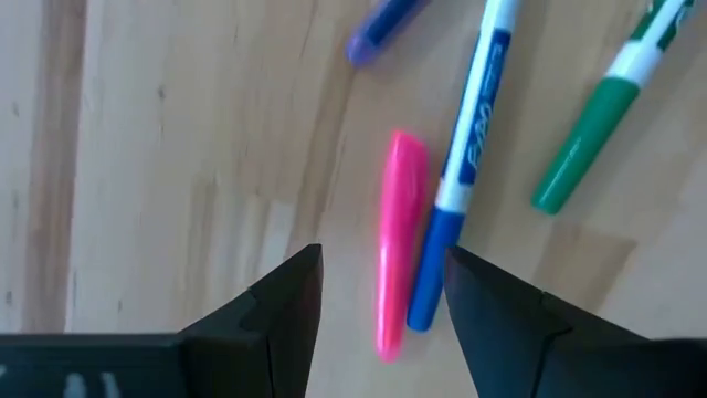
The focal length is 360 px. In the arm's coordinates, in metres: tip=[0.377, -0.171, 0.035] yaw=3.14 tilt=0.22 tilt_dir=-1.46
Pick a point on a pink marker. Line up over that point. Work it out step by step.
Pink marker: at (394, 239)
Spot straight below the gripper: (385, 246)
Error right in the image ≈ 0.003 m
Error up in the image ≈ 0.003 m
Image right, in the arm's axes = (cos(yaw), sin(yaw)) = (cos(3.14), sin(3.14)) = (-1.000, 0.002)
Image up, in the arm's axes = (-sin(yaw), cos(yaw)) = (-0.002, -1.000)
Move = error right · image right + error up · image up = 0.003 · (-1.000, 0.002) + 0.003 · (-0.002, -1.000) = (-0.003, -0.003) m
Goal = tip + move = (0.377, -0.171) + (-0.003, -0.003) = (0.374, -0.174) m
Length of the move = √((-0.003)² + (-0.003)²) = 0.004 m
Lined up before the move (within 0.02 m)? 0.004 < 0.02, so yes
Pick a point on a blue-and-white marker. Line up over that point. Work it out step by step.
Blue-and-white marker: at (464, 166)
Spot straight below the gripper: (385, 246)
Error right in the image ≈ 0.025 m
Error up in the image ≈ 0.030 m
Image right, in the arm's axes = (cos(yaw), sin(yaw)) = (cos(3.14), sin(3.14)) = (-1.000, 0.002)
Image up, in the arm's axes = (-sin(yaw), cos(yaw)) = (-0.002, -1.000)
Move = error right · image right + error up · image up = 0.025 · (-1.000, 0.002) + 0.030 · (-0.002, -1.000) = (-0.025, -0.030) m
Goal = tip + move = (0.377, -0.171) + (-0.025, -0.030) = (0.352, -0.201) m
Length of the move = √((-0.025)² + (-0.030)²) = 0.039 m
Lined up before the move (within 0.02 m)? 0.039 ≥ 0.02, so no
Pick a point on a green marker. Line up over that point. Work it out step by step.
Green marker: at (602, 139)
Spot straight below the gripper: (385, 246)
Error right in the image ≈ 0.071 m
Error up in the image ≈ 0.038 m
Image right, in the arm's axes = (cos(yaw), sin(yaw)) = (cos(3.14), sin(3.14)) = (-1.000, 0.002)
Image up, in the arm's axes = (-sin(yaw), cos(yaw)) = (-0.002, -1.000)
Move = error right · image right + error up · image up = 0.071 · (-1.000, 0.002) + 0.038 · (-0.002, -1.000) = (-0.071, -0.038) m
Goal = tip + move = (0.377, -0.171) + (-0.071, -0.038) = (0.306, -0.209) m
Length of the move = √((-0.071)² + (-0.038)²) = 0.081 m
Lined up before the move (within 0.02 m)? 0.081 ≥ 0.02, so no
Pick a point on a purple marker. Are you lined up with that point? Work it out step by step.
Purple marker: at (380, 27)
Spot straight below the gripper: (385, 246)
Error right in the image ≈ -0.002 m
Error up in the image ≈ 0.075 m
Image right, in the arm's axes = (cos(yaw), sin(yaw)) = (cos(3.14), sin(3.14)) = (-1.000, 0.002)
Image up, in the arm's axes = (-sin(yaw), cos(yaw)) = (-0.002, -1.000)
Move = error right · image right + error up · image up = -0.002 · (-1.000, 0.002) + 0.075 · (-0.002, -1.000) = (0.002, -0.075) m
Goal = tip + move = (0.377, -0.171) + (0.002, -0.075) = (0.379, -0.246) m
Length of the move = √(0.002² + (-0.075)²) = 0.075 m
Lined up (within 0.02 m)? 0.075 ≥ 0.02, so no
